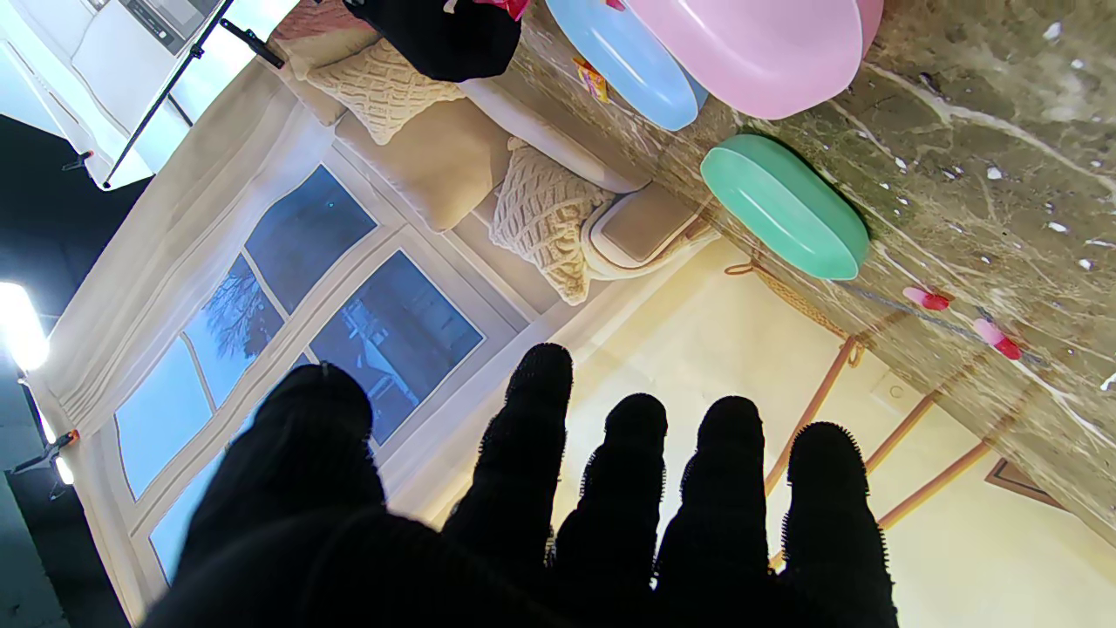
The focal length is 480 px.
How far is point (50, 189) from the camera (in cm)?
256.7
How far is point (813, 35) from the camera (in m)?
0.184
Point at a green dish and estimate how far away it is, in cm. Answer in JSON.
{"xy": [769, 188], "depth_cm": 31.1}
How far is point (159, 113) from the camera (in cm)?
135.0
